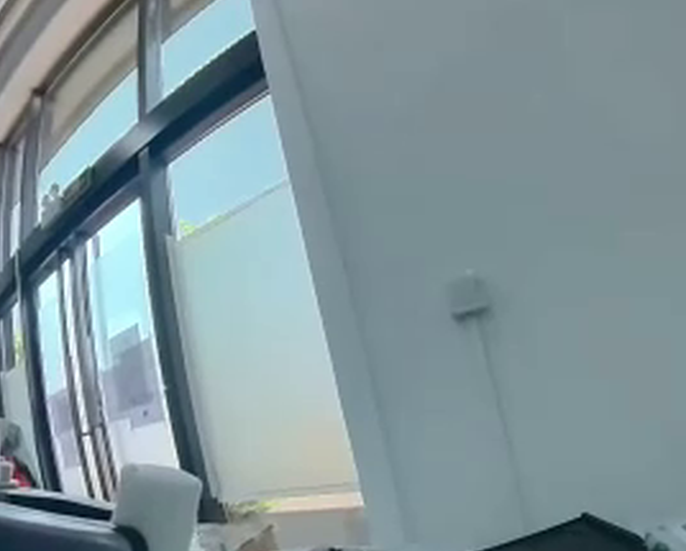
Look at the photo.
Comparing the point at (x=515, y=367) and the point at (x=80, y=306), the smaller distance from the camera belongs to the point at (x=515, y=367).
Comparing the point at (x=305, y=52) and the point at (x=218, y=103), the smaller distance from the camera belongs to the point at (x=305, y=52).
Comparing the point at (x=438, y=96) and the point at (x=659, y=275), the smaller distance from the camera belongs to the point at (x=659, y=275).
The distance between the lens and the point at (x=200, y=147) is 1.93 m.
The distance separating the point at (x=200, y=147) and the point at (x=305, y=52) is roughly 0.89 m.
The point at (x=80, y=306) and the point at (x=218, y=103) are 1.44 m apart.
